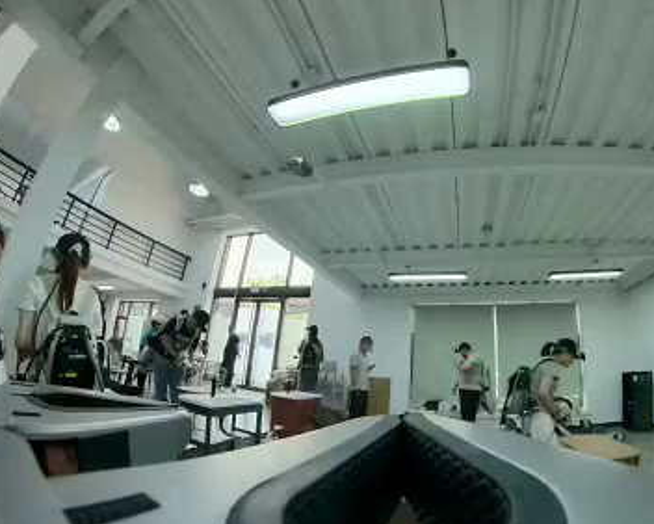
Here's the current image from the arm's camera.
What's the spatial distance between the surface at (641, 400) and the surface at (478, 194), in m? Format: JSON
=> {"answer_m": 4.67}
i need the depth for the surface at (478, 194)
Report lengths in m. Format: JSON
=> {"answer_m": 2.50}
The surface at (259, 183) is how far from the surface at (487, 251), in m? Format: JSON
=> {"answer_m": 3.01}
depth of the surface at (487, 251)
Report lengths in m. Format: JSON
=> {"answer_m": 3.44}
If you measured straight from the surface at (465, 101) to the surface at (597, 108) with a ruler, what would you get, in m? Format: JSON
=> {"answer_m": 0.97}
